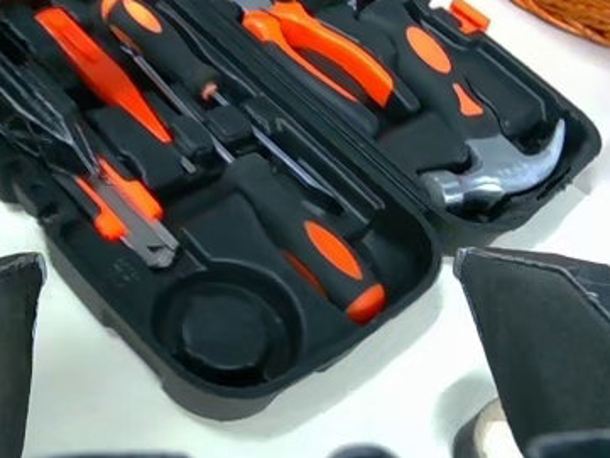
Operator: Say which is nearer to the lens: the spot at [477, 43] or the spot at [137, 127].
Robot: the spot at [137, 127]
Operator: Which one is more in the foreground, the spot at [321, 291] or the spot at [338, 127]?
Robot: the spot at [321, 291]
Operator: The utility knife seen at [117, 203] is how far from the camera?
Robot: about 264 millimetres
